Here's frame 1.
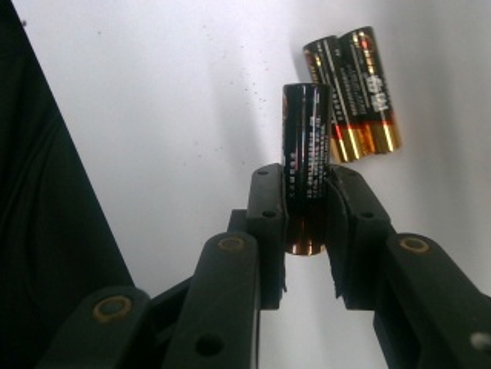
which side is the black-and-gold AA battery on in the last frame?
right

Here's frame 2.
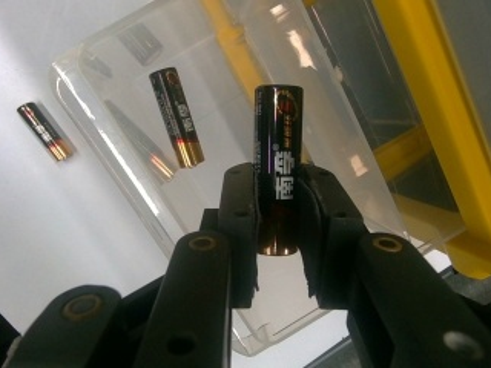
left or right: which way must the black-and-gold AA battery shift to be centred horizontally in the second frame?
right

